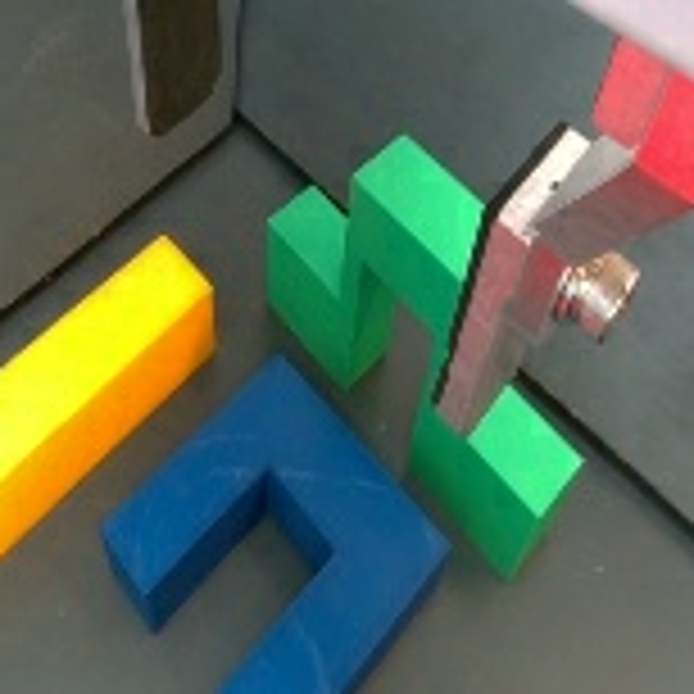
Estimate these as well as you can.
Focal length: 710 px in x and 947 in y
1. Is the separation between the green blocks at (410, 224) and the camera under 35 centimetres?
Yes.
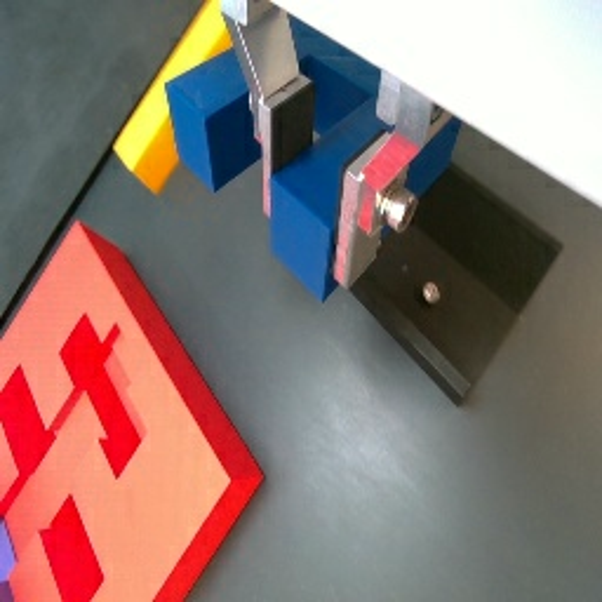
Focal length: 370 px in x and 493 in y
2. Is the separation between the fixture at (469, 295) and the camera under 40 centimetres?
Yes.
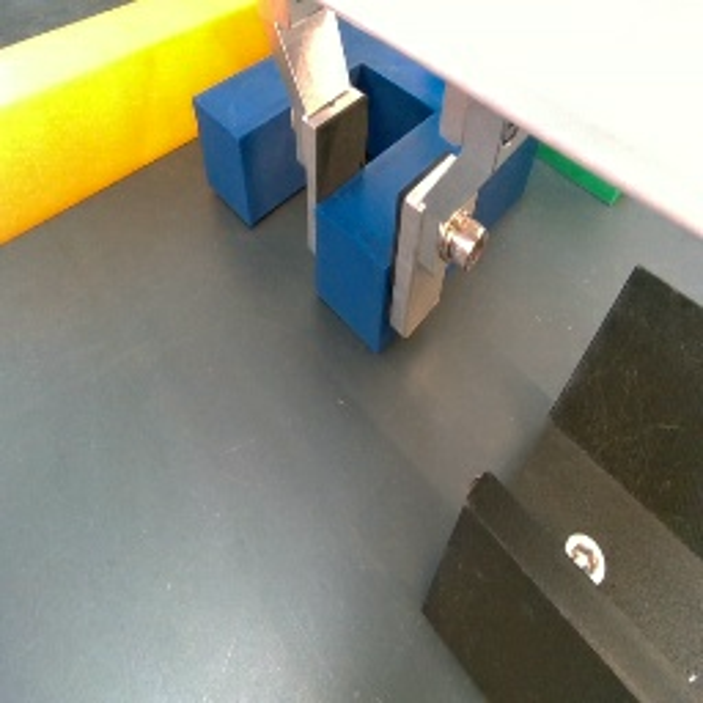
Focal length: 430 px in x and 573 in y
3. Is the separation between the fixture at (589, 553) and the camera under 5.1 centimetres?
No.
